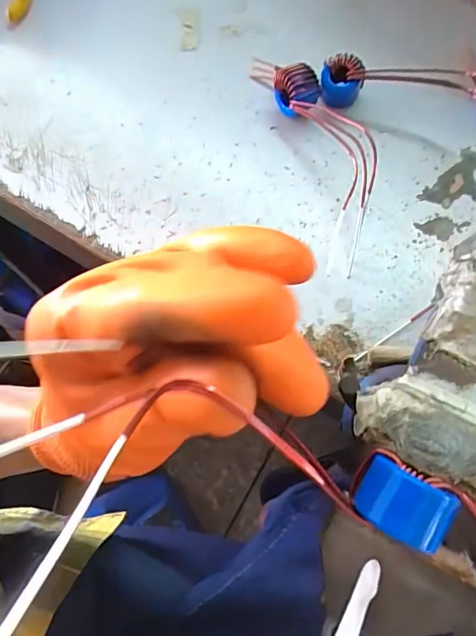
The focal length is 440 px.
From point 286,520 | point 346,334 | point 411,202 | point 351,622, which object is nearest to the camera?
point 351,622

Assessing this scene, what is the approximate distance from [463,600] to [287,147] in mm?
260

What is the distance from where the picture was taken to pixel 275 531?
0.339 m

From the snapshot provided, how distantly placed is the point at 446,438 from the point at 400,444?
0.015m

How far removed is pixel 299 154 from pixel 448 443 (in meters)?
0.214

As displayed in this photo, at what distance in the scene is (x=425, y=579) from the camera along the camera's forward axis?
0.141 meters

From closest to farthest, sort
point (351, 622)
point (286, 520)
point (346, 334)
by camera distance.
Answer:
point (351, 622)
point (346, 334)
point (286, 520)

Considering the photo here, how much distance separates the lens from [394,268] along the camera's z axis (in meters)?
0.263

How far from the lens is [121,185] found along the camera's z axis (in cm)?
28.8

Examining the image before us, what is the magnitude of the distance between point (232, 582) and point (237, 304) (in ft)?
0.928

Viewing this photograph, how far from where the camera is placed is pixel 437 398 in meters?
0.151

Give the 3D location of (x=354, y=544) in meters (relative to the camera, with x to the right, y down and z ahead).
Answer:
(0.039, 0.075, 0.147)

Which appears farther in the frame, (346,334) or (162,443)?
(346,334)

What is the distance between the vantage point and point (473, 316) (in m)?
0.165

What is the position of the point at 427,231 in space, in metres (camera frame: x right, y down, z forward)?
(0.117, -0.053, 0.272)

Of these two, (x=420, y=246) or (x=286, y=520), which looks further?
(x=286, y=520)

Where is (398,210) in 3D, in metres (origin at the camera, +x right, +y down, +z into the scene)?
(0.101, -0.067, 0.278)

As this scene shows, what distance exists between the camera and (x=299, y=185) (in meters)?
0.287

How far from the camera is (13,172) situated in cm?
29.6

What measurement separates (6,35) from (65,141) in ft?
0.406

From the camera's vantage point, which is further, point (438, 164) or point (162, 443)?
point (438, 164)

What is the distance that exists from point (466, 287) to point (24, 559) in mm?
368

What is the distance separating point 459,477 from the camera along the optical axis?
0.456 feet
